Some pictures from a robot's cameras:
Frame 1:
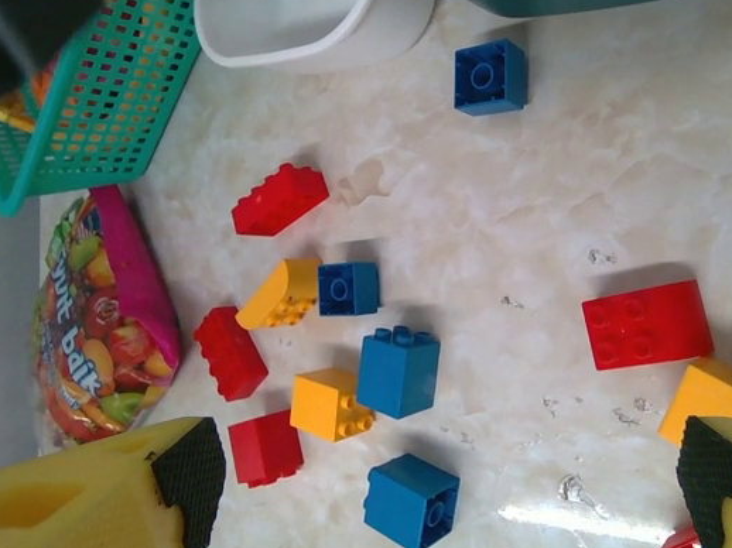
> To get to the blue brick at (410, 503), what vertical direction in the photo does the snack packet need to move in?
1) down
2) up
1
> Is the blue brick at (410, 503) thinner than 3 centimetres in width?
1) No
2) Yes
1
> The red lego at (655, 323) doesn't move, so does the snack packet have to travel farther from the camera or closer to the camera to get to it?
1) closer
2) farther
1
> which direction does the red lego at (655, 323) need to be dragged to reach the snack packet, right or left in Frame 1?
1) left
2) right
1
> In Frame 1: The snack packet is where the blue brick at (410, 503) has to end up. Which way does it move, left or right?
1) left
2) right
1
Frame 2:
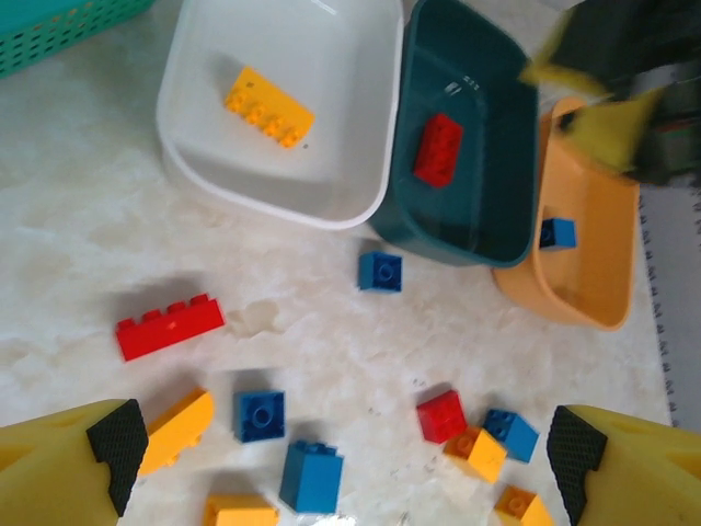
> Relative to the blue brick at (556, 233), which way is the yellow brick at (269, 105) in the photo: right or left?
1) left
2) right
1
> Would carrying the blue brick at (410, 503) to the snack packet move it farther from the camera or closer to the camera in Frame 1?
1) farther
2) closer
1
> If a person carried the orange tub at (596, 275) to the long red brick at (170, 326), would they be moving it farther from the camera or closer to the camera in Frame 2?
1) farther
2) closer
2
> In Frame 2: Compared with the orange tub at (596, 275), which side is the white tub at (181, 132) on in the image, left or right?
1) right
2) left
2
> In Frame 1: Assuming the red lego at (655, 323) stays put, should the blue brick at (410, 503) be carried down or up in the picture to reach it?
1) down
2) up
2
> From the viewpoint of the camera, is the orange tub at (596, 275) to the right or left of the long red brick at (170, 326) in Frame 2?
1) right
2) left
1
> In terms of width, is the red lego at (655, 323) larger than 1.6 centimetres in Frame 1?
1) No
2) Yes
2
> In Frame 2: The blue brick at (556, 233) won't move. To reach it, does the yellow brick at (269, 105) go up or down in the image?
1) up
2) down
2
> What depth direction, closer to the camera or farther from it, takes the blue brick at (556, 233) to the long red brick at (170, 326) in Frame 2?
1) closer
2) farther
1
